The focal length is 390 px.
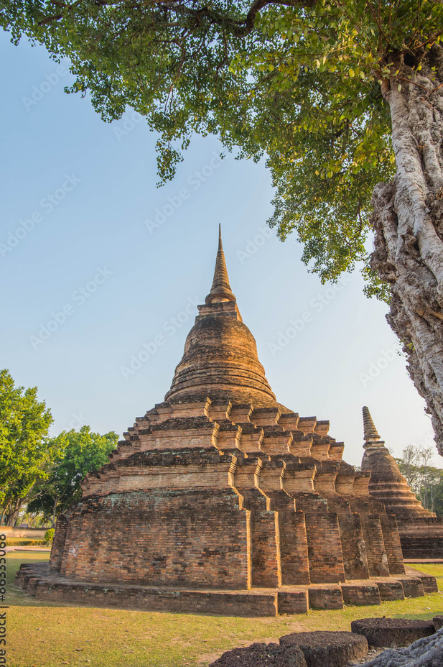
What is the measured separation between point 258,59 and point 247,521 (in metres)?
8.93

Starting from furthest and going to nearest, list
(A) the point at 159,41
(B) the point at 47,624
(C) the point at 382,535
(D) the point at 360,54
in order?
(C) the point at 382,535 > (A) the point at 159,41 > (B) the point at 47,624 > (D) the point at 360,54

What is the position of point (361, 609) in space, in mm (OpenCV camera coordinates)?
(3188, 6274, 8845)

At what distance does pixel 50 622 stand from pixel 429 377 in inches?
300

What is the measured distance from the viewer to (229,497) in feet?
30.6

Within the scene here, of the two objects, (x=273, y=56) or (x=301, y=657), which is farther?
(x=273, y=56)

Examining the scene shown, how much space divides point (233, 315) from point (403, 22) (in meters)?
13.1

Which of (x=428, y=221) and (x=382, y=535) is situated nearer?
(x=428, y=221)

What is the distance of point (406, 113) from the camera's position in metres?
5.18

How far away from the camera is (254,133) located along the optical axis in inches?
378

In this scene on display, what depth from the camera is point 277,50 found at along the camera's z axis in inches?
241

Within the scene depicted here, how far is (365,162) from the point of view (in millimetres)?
7125

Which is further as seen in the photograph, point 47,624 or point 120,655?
point 47,624

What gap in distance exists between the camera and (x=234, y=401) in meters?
13.2

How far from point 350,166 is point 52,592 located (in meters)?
11.6

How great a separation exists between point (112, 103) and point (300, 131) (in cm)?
469

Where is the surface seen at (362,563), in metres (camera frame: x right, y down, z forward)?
(3.97, 6.46, 10.92)

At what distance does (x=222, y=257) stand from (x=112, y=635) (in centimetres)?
1782

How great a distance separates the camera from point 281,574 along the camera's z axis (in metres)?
9.87

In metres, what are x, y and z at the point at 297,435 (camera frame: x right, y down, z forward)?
(2.58, 3.46, 13.30)

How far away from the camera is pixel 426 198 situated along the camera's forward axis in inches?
172

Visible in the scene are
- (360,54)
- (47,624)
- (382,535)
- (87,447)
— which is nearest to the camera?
(360,54)

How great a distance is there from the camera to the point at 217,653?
5.58 m
